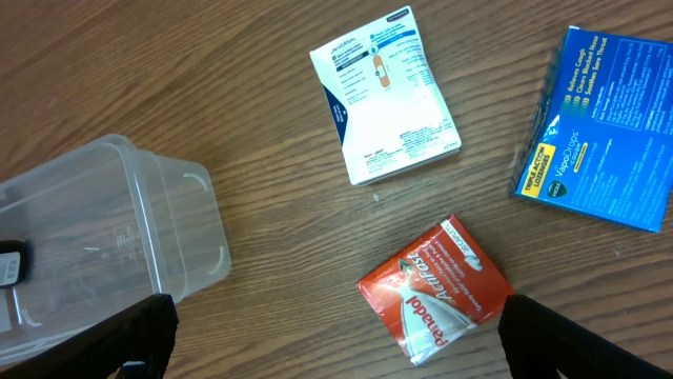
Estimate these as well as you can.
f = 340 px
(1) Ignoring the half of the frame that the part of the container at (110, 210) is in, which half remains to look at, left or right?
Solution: right
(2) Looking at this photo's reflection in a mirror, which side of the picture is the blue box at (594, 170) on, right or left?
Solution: left
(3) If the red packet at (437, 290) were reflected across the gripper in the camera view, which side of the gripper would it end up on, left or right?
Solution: left
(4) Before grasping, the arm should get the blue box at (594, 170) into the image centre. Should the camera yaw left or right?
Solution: right
